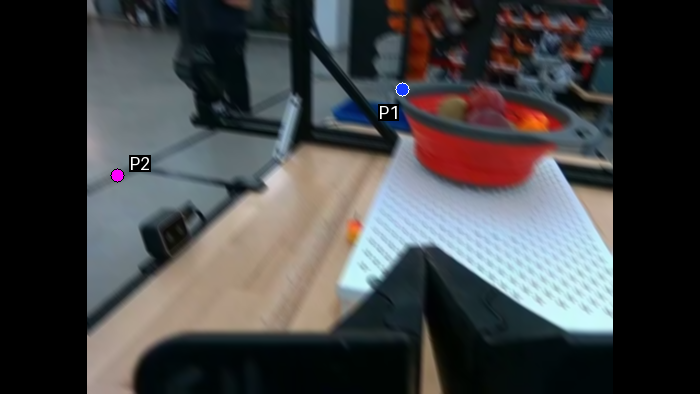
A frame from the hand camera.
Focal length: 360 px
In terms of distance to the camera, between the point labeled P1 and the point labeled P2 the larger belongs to the point labeled P2.
